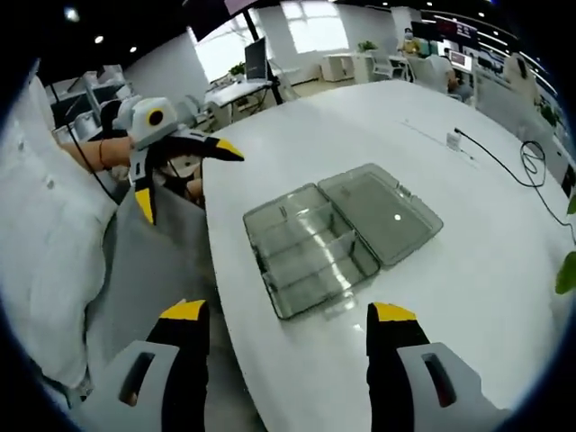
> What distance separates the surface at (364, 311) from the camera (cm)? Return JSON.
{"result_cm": 19.0}
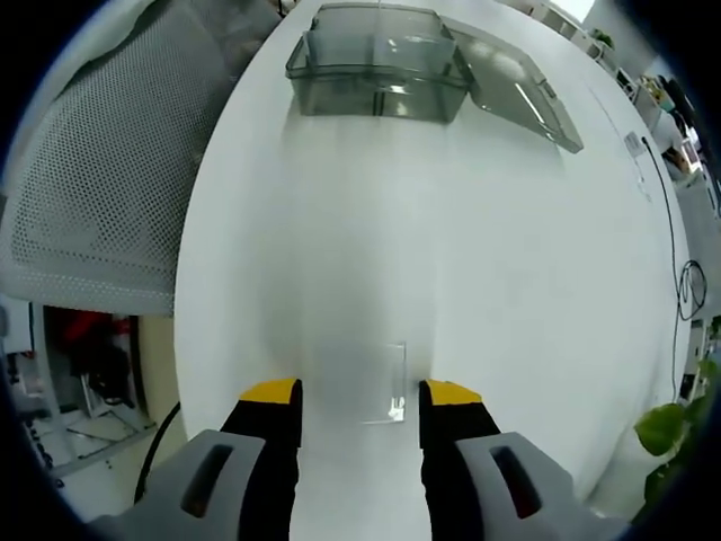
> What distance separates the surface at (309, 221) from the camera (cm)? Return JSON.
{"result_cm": 13.3}
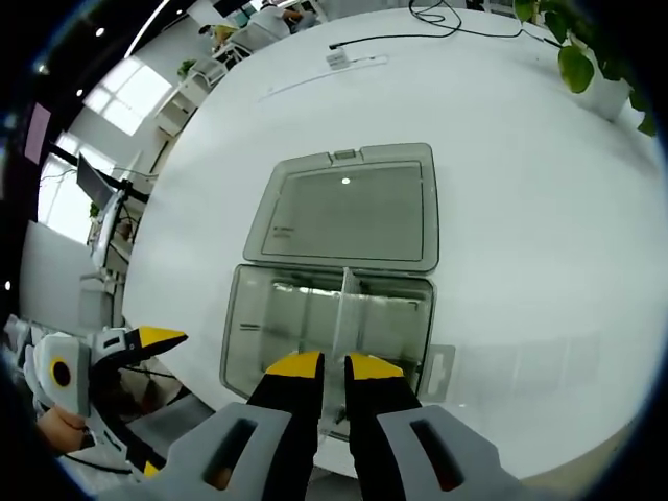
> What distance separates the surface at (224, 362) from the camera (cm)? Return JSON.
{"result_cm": 16.4}
